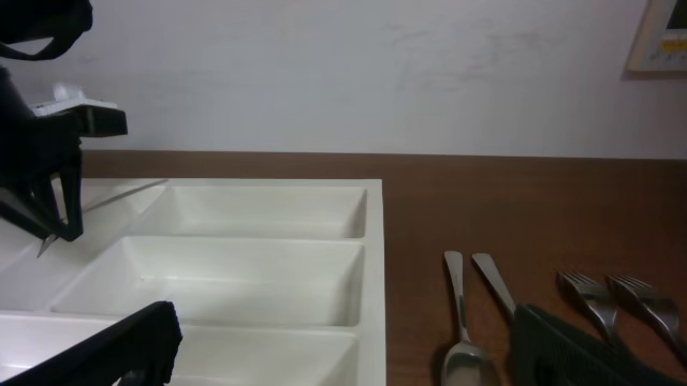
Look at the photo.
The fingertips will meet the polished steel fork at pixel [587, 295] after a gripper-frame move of 8.6 inches to the right, 5.5 inches down and 6.7 inches forward.
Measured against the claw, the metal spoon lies right.
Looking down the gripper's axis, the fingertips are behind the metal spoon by 4.3 inches.
